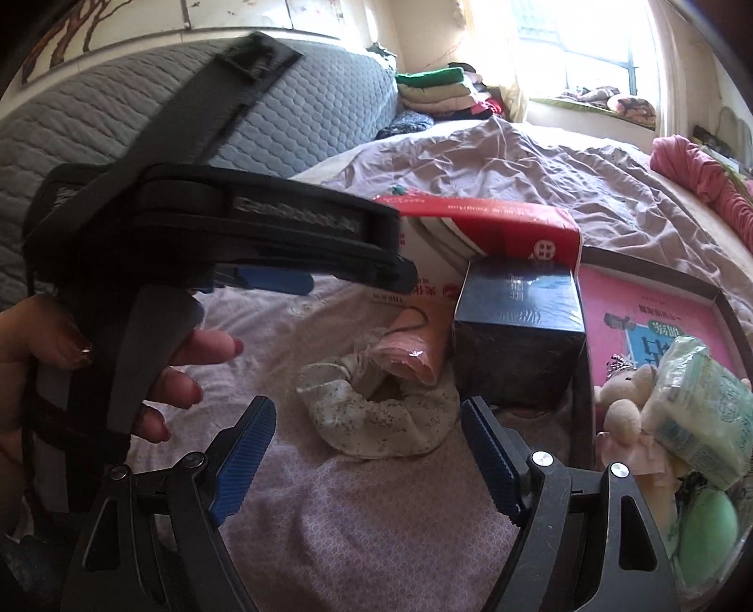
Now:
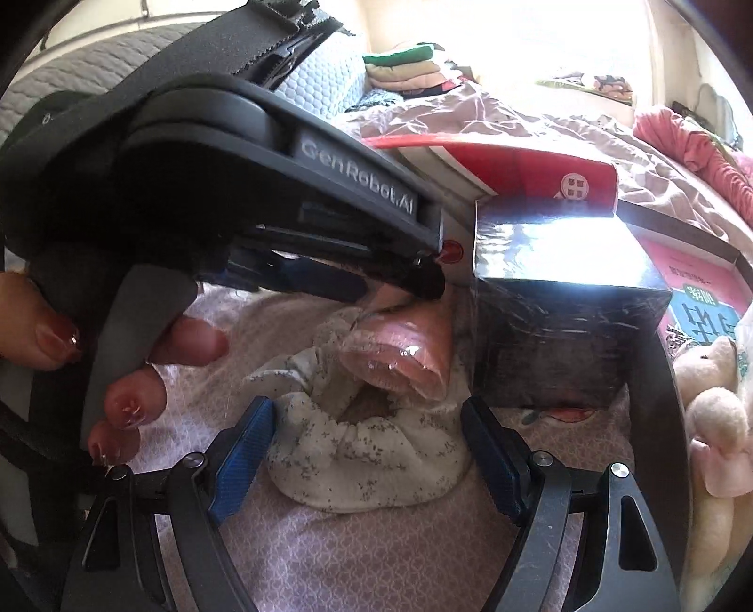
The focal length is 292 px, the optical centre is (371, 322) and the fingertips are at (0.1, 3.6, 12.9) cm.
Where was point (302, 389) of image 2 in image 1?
[346, 378]
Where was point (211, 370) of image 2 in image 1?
[273, 364]
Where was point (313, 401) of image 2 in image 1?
[352, 386]
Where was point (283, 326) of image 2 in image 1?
[331, 336]
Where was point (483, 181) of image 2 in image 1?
[476, 245]
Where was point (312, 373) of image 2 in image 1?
[353, 368]
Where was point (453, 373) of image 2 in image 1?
[445, 372]
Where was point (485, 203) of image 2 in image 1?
[477, 262]
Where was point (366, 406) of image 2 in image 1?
[387, 388]
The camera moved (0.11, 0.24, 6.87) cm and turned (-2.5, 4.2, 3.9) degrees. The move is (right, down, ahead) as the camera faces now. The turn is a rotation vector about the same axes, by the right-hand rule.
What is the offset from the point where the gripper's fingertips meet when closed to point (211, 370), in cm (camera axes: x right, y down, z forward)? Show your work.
Match in image 1: (273, 364)
Lens distortion: too large to triangulate
Estimated depth ≈ 15.1 cm
Right of the camera ≈ -9.4 cm
Down from the camera ≈ 2.8 cm
From the fingertips = (right, down, depth) - fingertips = (-9.4, 2.8, 15.1) - (0.1, 3.6, 12.9) = (-9.5, -0.8, 2.2) cm
Between the fingers? no
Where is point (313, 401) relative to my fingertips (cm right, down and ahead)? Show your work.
Match in image 1: (352, 386)
Lens distortion: small
Corrected for the turn = (352, 386) rotated by (2.5, -4.2, -3.9) degrees = (335, 375)
Parallax in y = 375 - 401 = -26 px
Pixels from centre = 375 - 322 = 53 px
Depth = (focal length × move down - pixels from centre × move ahead) / parallax = (292 × 0.24 - 53 × 6.87) / (-26) = (70.08 - 364.11) / (-26) = -294.03 / (-26) = 11.3 cm
Right of the camera ≈ -2.3 cm
Down from the camera ≈ 3.2 cm
From the fingertips = (right, down, depth) - fingertips = (-2.3, 3.2, 11.3) - (0.1, 3.6, 12.9) = (-2.4, -0.4, -1.6) cm
Between the fingers? maybe
